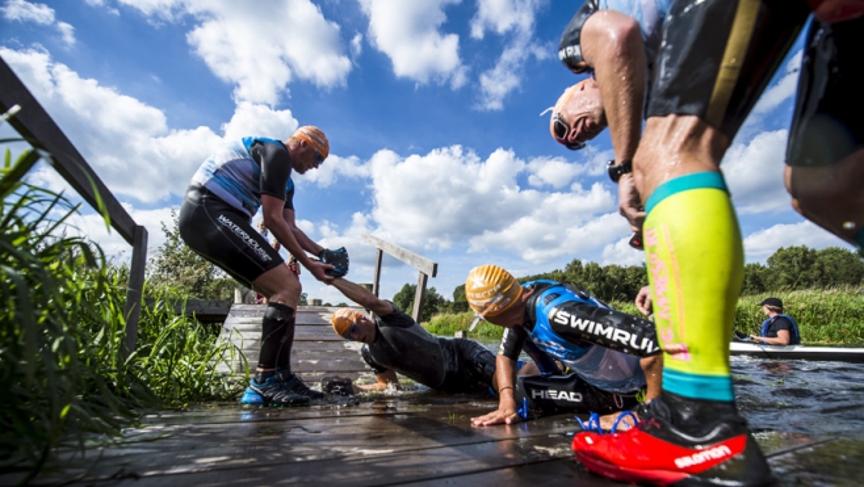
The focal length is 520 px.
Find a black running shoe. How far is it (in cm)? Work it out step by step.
Location: (272, 394)
Opposite edges: (246, 390), (311, 401)
Size in pixels = sqrt((311 - 246)^2 + (401 - 390)^2) = 66 px
Real size: about 24.3 cm
Distance = focal length * real size / size in pixels = 520 * 24.3 / 66 = 191.5 cm
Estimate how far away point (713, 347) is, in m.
0.85
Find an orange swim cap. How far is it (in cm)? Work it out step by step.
Location: (491, 290)
Opposite edges: (465, 286), (520, 294)
Size in pixels = sqrt((520 - 465)^2 + (294 - 286)^2) = 56 px
Real size: about 20.5 cm
Distance = focal length * real size / size in pixels = 520 * 20.5 / 56 = 190.4 cm
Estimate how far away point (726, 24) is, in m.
0.89
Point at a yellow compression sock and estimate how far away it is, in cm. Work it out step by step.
Location: (693, 282)
Opposite edges: (688, 175), (699, 398)
Size in pixels = sqrt((699 - 688)^2 + (398 - 175)^2) = 223 px
Real size: about 37.0 cm
Distance = focal length * real size / size in pixels = 520 * 37.0 / 223 = 86.3 cm
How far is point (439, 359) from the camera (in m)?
2.60
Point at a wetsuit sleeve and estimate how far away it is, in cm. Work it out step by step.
Location: (603, 327)
Opposite edges: (537, 311), (657, 343)
Size in pixels = sqrt((657 - 537)^2 + (343 - 311)^2) = 124 px
Real size: about 37.6 cm
Distance = focal length * real size / size in pixels = 520 * 37.6 / 124 = 157.7 cm
